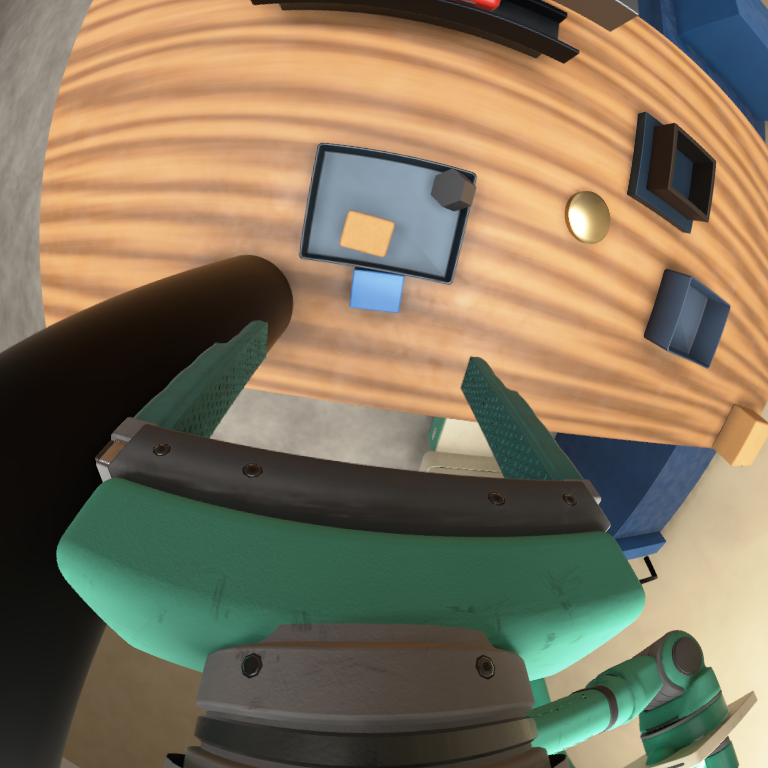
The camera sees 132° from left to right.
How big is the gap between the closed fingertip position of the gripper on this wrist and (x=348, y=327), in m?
0.201

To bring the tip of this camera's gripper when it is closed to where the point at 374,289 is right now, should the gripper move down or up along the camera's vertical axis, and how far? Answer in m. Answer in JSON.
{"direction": "up", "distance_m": 0.086}

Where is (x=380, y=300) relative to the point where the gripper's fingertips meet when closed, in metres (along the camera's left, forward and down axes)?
(-0.006, 0.152, -0.074)

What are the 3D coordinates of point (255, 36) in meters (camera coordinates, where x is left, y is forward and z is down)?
(0.155, 0.220, -0.418)

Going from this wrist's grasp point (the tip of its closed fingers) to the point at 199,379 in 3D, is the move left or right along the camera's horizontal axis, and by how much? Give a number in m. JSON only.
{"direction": "left", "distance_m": 0.062}

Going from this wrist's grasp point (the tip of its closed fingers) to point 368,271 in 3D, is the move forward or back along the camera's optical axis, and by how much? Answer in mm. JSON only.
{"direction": "forward", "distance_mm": 138}

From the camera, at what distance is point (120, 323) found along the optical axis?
0.408ft

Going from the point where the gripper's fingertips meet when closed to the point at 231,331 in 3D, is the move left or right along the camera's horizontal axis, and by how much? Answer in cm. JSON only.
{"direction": "left", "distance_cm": 9.5}

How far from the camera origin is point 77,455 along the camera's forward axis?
0.250 feet

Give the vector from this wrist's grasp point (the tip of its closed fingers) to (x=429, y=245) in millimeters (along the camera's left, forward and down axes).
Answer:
(-62, 147, -140)

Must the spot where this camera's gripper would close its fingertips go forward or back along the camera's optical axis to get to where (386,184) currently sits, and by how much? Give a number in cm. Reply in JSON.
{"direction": "forward", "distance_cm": 11.5}

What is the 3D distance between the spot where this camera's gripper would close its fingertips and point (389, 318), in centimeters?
19.9

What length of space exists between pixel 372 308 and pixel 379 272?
0.041m

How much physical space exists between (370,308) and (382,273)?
1.64 inches

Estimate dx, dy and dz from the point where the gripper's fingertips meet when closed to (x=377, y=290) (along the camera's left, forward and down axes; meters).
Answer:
(-0.003, 0.147, -0.085)

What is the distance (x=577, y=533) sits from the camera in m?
0.068

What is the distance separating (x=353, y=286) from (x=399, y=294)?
0.168 feet

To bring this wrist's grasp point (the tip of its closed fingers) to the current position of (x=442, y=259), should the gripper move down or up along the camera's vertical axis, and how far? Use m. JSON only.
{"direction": "up", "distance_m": 0.126}

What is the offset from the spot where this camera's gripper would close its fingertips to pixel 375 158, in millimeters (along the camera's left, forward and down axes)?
(-1, 100, -229)

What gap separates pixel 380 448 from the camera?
1537 millimetres
